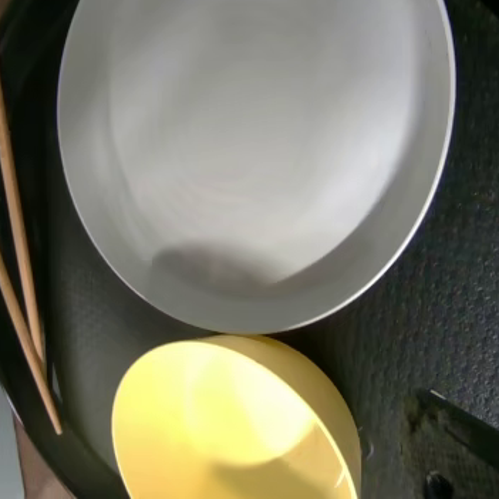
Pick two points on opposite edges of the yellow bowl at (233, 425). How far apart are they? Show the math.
Physical size: about 11.0 cm
Edge pixels: (113, 417), (351, 417)
Apparent size = 351 - 113 = 238 px
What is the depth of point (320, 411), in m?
0.171
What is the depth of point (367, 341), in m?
0.196
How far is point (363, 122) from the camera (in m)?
0.179
